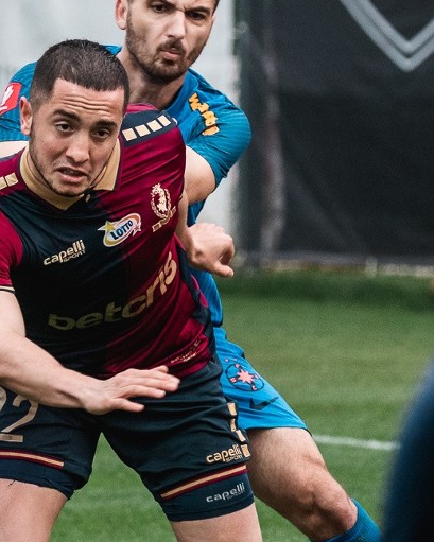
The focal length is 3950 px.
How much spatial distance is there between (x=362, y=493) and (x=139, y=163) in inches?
284

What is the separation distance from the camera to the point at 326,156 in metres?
31.2

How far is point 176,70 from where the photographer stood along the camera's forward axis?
11366 millimetres

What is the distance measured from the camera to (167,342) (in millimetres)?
10498

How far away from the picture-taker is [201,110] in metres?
11.6

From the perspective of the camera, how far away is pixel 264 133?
3153 centimetres

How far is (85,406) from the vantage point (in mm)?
8004

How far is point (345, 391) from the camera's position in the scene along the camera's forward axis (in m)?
23.2

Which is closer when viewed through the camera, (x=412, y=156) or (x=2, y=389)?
(x=2, y=389)

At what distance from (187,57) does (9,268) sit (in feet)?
7.17

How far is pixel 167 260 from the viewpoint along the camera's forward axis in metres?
10.3

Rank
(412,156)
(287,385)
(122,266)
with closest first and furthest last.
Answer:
1. (122,266)
2. (287,385)
3. (412,156)

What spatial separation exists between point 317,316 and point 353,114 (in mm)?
1621

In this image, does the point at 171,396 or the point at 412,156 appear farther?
the point at 412,156

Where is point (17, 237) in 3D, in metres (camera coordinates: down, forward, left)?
(-0.08, 9.44, 0.48)

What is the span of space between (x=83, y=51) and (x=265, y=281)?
942 inches

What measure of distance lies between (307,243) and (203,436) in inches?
834

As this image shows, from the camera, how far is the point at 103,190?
32.2ft

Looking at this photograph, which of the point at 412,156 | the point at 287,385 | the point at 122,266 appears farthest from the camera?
the point at 412,156

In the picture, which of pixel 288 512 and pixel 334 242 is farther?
pixel 334 242

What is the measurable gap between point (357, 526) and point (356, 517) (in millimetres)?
28

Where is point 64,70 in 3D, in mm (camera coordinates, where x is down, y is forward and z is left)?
(-475, 9363, 362)

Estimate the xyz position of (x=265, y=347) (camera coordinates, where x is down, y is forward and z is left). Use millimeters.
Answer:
(519, 26839, -332)
